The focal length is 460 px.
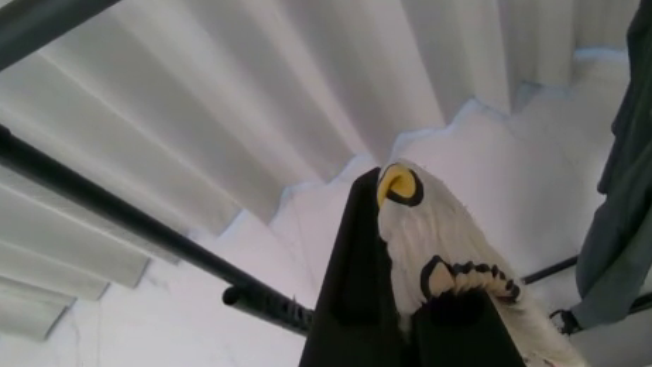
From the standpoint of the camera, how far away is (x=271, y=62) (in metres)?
1.116

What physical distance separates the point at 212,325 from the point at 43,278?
0.566 m

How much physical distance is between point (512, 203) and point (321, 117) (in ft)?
1.934

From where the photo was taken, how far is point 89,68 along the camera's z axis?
97.7 centimetres

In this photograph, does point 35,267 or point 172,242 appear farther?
point 35,267

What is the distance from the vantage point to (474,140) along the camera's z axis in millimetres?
1378

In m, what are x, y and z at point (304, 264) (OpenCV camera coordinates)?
(-0.063, 0.253, 1.416)

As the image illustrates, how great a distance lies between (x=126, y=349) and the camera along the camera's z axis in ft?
4.996

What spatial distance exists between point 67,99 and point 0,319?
96.5cm

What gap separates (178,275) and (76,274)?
0.324 metres

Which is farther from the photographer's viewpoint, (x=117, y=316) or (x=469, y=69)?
(x=117, y=316)

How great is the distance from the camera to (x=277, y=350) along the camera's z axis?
4.322 feet

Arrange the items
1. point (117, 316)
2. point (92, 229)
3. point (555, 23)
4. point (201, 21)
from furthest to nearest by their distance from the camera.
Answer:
point (117, 316), point (92, 229), point (555, 23), point (201, 21)

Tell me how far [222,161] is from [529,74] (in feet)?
3.070

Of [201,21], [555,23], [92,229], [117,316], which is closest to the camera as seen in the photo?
[201,21]

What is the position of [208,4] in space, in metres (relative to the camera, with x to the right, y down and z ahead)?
(-0.236, -0.361, 0.947)

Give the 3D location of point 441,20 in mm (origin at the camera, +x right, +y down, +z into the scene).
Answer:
(291, -408, 1144)

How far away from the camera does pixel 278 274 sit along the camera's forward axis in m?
1.434

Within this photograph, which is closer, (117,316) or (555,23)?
(555,23)

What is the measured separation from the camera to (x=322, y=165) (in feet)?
4.764

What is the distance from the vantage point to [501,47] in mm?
1155

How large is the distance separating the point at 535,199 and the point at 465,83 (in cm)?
40.0

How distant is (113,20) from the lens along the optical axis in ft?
3.102
